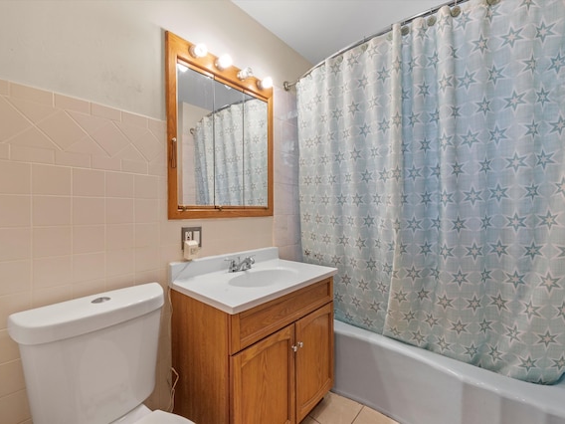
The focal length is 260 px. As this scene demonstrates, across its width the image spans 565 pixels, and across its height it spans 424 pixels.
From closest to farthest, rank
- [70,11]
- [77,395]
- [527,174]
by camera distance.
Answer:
1. [77,395]
2. [70,11]
3. [527,174]

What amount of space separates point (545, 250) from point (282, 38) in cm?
193

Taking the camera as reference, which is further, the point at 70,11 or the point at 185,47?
the point at 185,47

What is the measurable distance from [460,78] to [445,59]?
12 cm

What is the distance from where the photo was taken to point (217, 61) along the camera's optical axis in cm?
142

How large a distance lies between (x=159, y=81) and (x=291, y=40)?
114 centimetres

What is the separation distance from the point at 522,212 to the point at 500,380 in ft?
2.48

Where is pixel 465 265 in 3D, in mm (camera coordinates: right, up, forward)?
(887, -261, 1306)

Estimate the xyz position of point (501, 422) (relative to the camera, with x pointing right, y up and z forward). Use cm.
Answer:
(93, -89, 114)

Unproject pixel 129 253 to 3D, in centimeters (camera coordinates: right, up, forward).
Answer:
(-66, -18, 109)

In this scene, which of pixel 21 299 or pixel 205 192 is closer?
pixel 21 299

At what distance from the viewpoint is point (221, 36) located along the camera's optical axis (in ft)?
4.81

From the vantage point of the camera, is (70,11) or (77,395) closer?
(77,395)

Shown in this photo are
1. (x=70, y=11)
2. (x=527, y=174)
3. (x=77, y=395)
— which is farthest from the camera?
(x=527, y=174)

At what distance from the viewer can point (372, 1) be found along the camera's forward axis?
1535mm

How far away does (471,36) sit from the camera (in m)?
1.25

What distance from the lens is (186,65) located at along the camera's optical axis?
128 centimetres

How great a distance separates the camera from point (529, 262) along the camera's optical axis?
1176 millimetres

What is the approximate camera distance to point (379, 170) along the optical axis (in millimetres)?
1547

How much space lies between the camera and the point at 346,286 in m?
1.71

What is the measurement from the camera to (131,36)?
1098 millimetres

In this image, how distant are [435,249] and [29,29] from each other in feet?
6.43

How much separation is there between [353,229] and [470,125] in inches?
31.0
